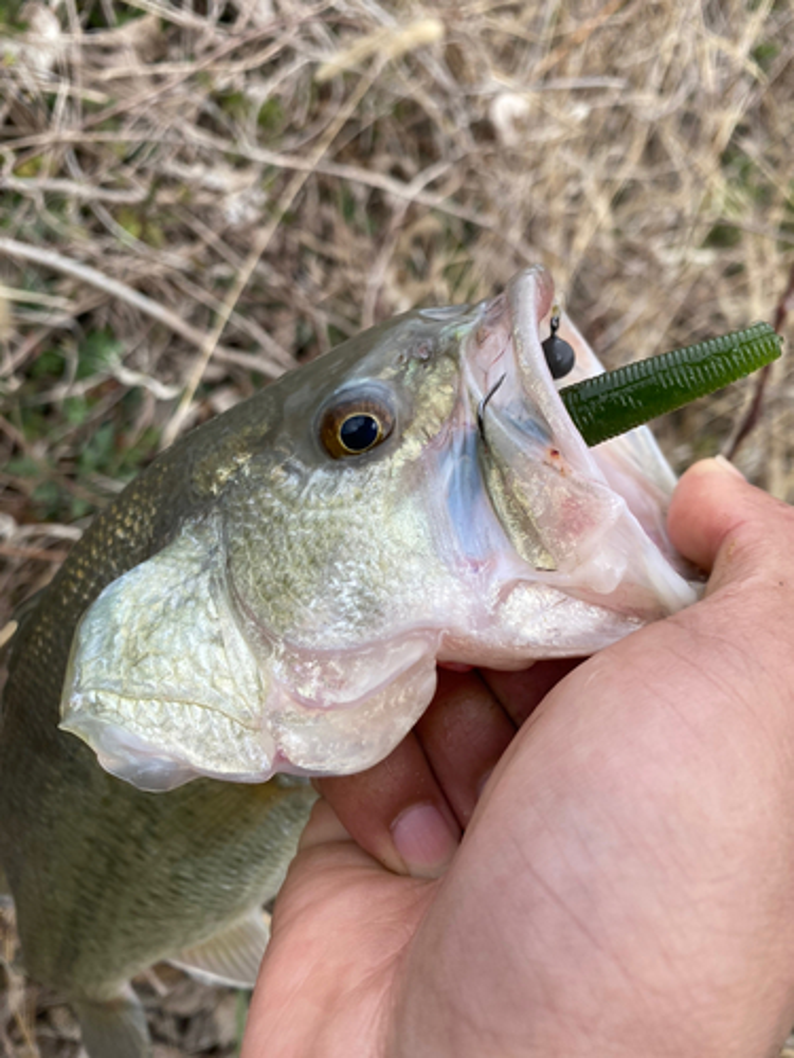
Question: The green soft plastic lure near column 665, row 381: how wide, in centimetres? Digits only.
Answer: 1.0

